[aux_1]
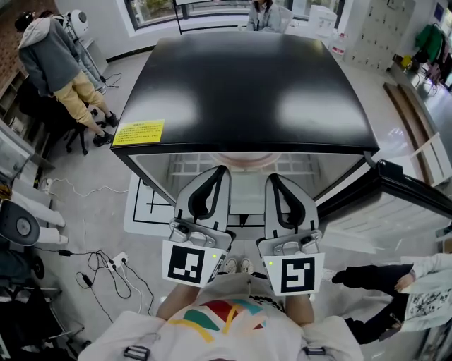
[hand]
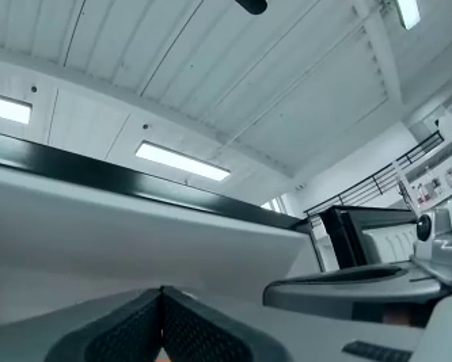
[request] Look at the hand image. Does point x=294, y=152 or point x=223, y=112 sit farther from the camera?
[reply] point x=294, y=152
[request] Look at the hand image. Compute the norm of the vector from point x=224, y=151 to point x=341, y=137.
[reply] about 1.96 meters
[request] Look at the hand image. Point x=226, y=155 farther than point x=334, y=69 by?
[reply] about 0.63 meters
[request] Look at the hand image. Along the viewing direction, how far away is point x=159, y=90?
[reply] about 1.76 meters
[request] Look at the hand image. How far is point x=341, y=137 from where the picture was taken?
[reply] about 3.18 meters
